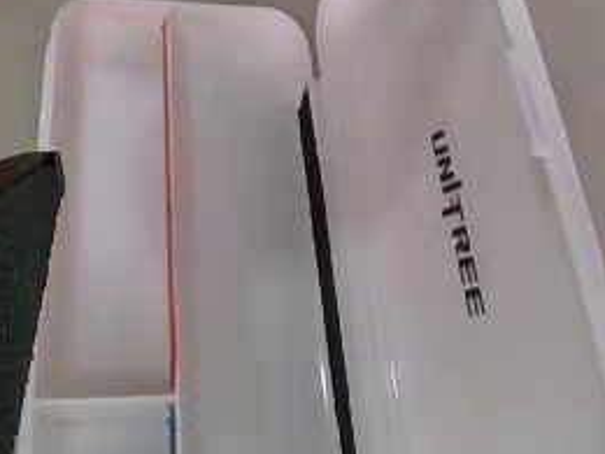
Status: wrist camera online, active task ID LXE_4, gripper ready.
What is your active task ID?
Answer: My active task ID is LXE_4.
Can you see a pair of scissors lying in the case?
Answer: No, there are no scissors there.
Which is the closer of the two, pixel (326, 77) or pixel (468, 8)?
Answer: Pixel (468, 8)
How far is pixel (373, 166) from where the picture was taken? (in cm)
Answer: About 27.2 cm
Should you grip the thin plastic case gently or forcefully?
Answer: Gently
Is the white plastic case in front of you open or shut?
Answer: Open
Which sits closer to the camera, the lid at (464, 229) or pixel (308, 8), in this frame?
Answer: The lid at (464, 229)
